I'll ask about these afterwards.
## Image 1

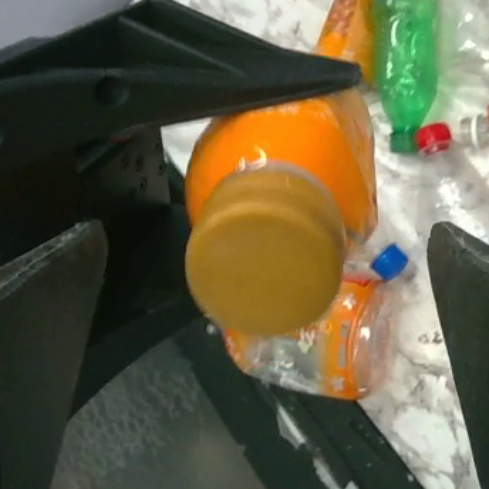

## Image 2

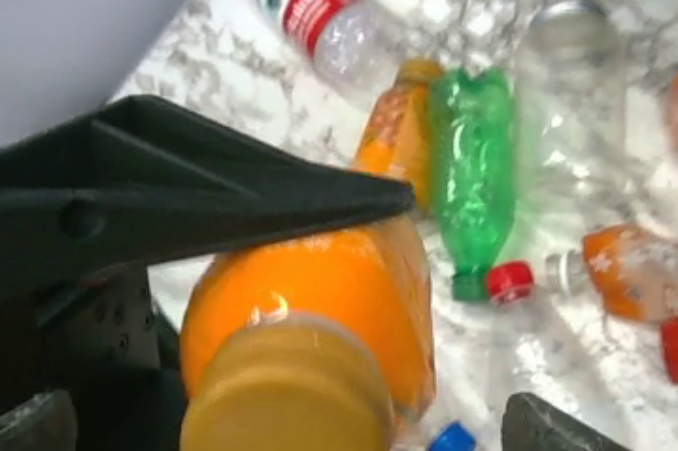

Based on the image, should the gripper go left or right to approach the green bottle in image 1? right
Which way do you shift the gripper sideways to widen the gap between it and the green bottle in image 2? left
